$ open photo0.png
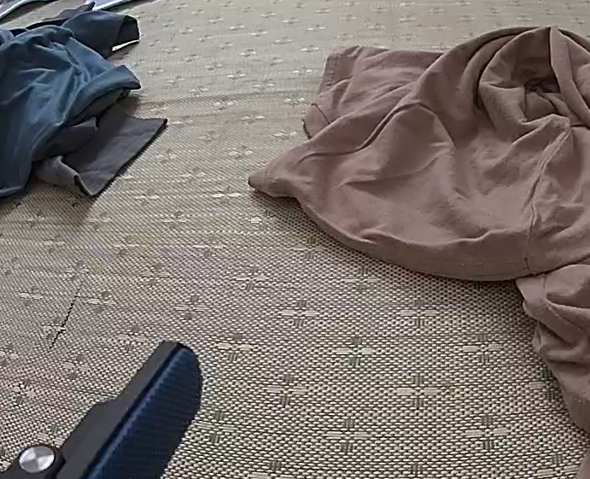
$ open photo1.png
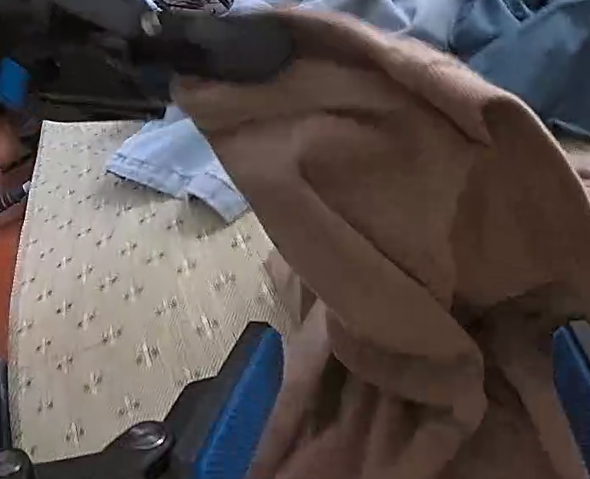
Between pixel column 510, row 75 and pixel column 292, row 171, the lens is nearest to pixel column 292, row 171.
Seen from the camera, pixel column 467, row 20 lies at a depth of 37 centimetres.
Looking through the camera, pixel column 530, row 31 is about 34 centimetres away.
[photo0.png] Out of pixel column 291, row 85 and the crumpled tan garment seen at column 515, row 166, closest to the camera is the crumpled tan garment seen at column 515, row 166.
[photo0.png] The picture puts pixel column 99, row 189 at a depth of 38 centimetres.
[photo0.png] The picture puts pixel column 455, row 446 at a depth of 21 centimetres.
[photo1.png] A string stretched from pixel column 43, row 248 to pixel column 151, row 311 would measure 19 centimetres.
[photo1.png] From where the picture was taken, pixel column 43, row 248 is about 47 centimetres away.
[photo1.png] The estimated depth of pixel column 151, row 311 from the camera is 36 centimetres.
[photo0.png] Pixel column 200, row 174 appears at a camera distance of 38 centimetres.
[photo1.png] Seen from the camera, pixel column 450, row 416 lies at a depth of 21 centimetres.
